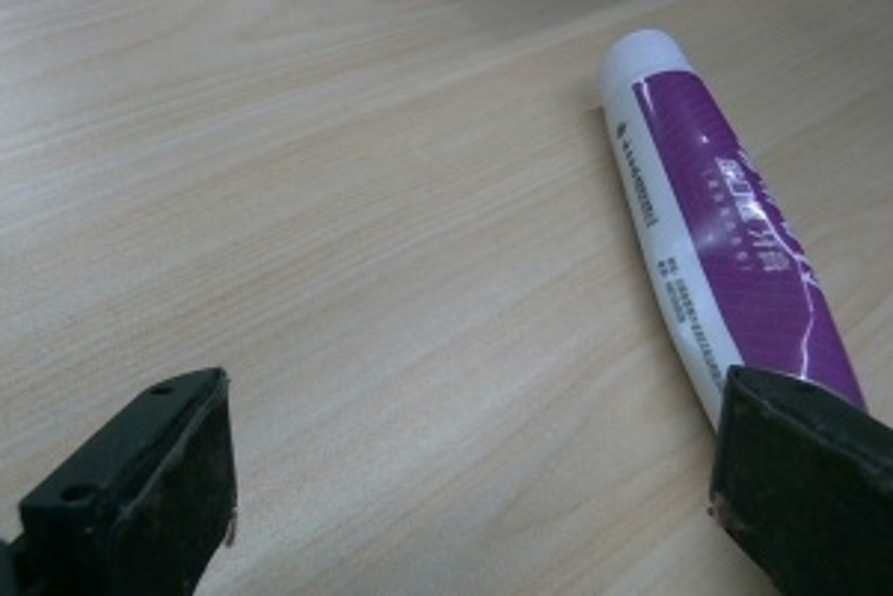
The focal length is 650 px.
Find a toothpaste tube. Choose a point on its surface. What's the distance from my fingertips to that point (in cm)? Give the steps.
Where the fingertips would meet: pixel (479, 398), depth ≈ 11.4 cm
Toothpaste tube: pixel (740, 298), depth ≈ 15.3 cm
Ahead = object depth − fingertip depth = 15.3 − 11.4 = 3.9 cm
Right of the fingertips ≈ 6.6 cm
Down from the fingertips ≈ -2.1 cm
Distance = √(ahead² + right² + down²) = √(3.9² + 6.6² + (-2.1)²) = 7.9 cm
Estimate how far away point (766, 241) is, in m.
0.16
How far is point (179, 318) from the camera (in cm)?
14.9
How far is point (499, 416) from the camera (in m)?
0.15
